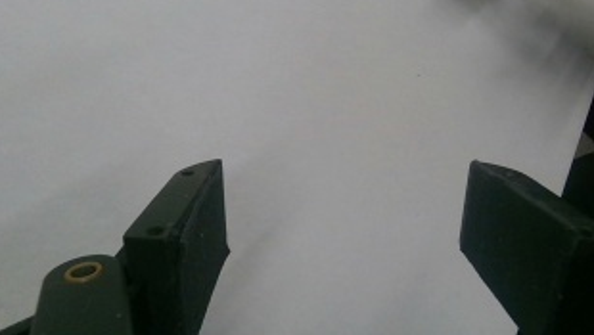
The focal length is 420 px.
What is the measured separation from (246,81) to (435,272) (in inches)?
4.95

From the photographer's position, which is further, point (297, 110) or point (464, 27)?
point (464, 27)

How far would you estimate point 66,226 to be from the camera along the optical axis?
13.8 cm

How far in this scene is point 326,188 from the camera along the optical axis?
187 mm

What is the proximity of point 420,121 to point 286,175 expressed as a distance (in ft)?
0.313

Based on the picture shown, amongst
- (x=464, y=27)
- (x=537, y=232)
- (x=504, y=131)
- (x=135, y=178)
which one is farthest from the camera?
(x=464, y=27)

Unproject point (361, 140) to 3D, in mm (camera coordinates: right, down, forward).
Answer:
(32, -13, 210)

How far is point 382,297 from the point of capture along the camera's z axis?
170 mm

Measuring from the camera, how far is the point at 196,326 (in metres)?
0.077

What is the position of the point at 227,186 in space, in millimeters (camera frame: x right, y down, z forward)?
(-28, 8, 169)

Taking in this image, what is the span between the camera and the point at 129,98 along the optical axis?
17.2cm

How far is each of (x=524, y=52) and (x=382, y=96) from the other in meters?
0.164

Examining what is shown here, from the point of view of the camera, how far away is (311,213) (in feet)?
0.582

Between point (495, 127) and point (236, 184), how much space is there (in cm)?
17.7

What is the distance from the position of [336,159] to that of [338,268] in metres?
0.053

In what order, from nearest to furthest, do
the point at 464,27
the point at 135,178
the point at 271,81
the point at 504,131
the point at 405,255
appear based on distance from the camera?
the point at 135,178
the point at 405,255
the point at 271,81
the point at 504,131
the point at 464,27

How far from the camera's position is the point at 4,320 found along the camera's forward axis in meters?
0.119

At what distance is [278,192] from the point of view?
0.176 meters

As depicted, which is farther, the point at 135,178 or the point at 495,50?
the point at 495,50

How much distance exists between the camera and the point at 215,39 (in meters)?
0.207

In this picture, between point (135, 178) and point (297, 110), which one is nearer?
point (135, 178)

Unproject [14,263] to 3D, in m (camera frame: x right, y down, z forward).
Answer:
(-0.087, 0.030, 0.128)

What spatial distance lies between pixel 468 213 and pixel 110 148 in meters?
0.127
